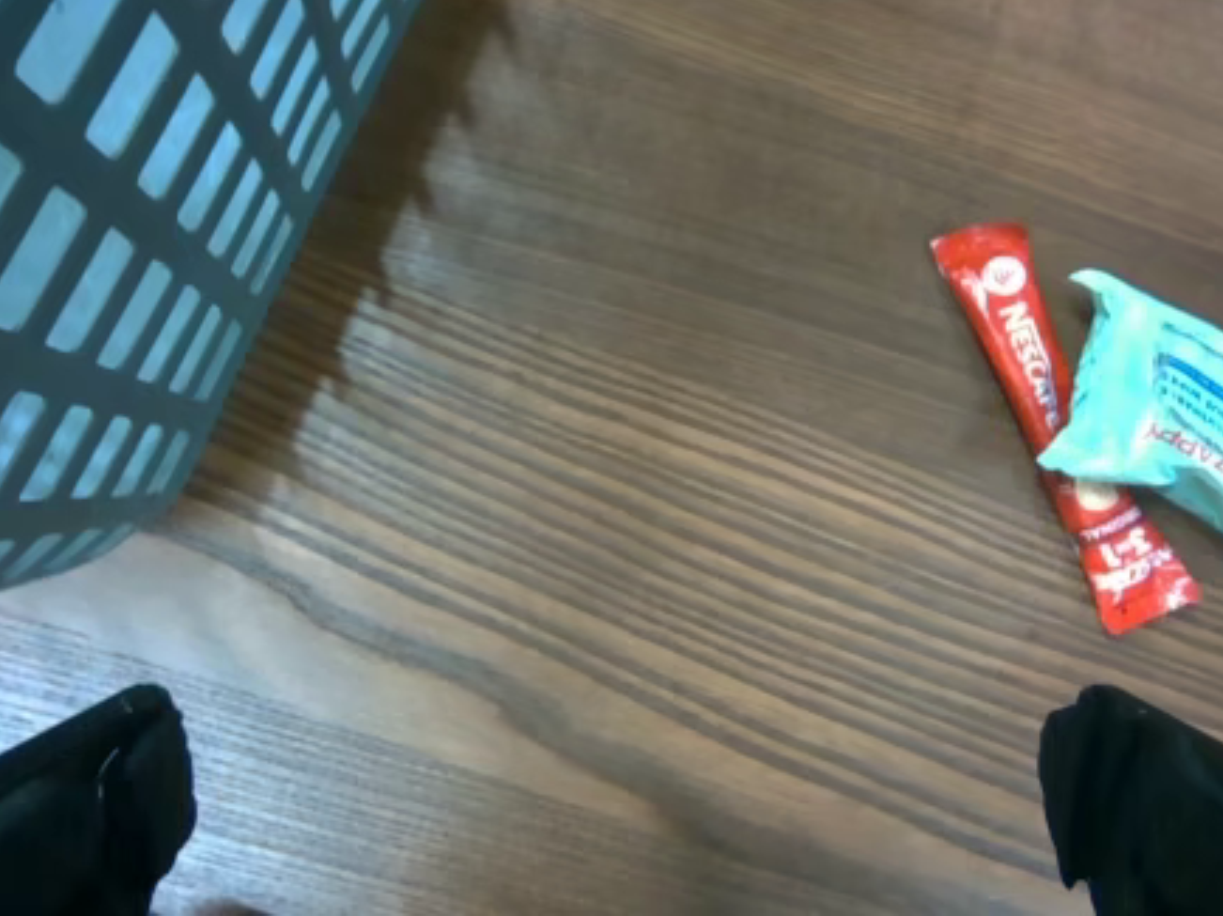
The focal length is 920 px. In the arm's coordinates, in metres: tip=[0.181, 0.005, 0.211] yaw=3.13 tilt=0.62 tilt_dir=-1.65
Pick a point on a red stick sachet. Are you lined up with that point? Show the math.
Red stick sachet: pixel (1139, 576)
Spot straight below the gripper: (595, 611)
Gap right in the picture ≈ 0.189 m
Gap up in the picture ≈ 0.014 m
Picture right, in the arm's axes = (cos(yaw), sin(yaw)) = (cos(3.13), sin(3.13)) = (-1.000, 0.012)
Picture up, in the arm's axes = (-sin(yaw), cos(yaw)) = (-0.012, -1.000)
Move = gap right × picture right + gap up × picture up = 0.189 × (-1.000, 0.012) + 0.014 × (-0.012, -1.000) = (-0.189, -0.012) m
Goal = tip + move = (0.181, 0.005) + (-0.189, -0.012) = (-0.008, -0.007) m
Length of the move = √((-0.189)² + (-0.012)²) = 0.189 m
Lined up (within 0.02 m)? 0.189 ≥ 0.02, so no
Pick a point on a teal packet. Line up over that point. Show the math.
Teal packet: pixel (1207, 424)
Spot straight below the gripper: (595, 611)
Gap right in the picture ≈ 0.202 m
Gap up in the picture ≈ 0.064 m
Picture right, in the arm's axes = (cos(yaw), sin(yaw)) = (cos(3.13), sin(3.13)) = (-1.000, 0.012)
Picture up, in the arm's axes = (-sin(yaw), cos(yaw)) = (-0.012, -1.000)
Move = gap right × picture right + gap up × picture up = 0.202 × (-1.000, 0.012) + 0.064 × (-0.012, -1.000) = (-0.203, -0.062) m
Goal = tip + move = (0.181, 0.005) + (-0.203, -0.062) = (-0.022, -0.057) m
Length of the move = √((-0.203)² + (-0.062)²) = 0.212 m
Lined up already (within 0.02 m)? 0.212 ≥ 0.02, so no
